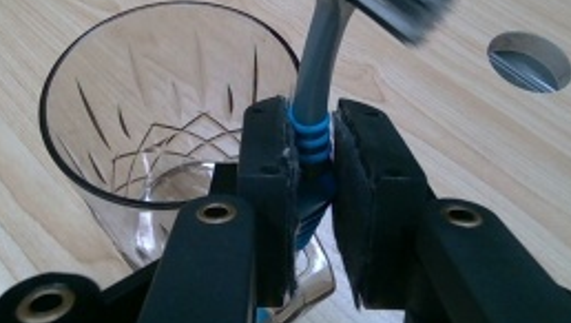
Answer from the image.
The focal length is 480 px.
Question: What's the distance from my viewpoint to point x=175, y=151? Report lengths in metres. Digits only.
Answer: 0.223

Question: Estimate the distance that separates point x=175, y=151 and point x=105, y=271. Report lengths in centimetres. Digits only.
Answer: 6.1

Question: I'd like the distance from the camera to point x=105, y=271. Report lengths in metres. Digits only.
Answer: 0.212

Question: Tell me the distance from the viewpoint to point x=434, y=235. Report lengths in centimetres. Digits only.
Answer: 7.1

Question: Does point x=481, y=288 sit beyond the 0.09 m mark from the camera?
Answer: No.

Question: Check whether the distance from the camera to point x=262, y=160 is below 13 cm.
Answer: Yes.

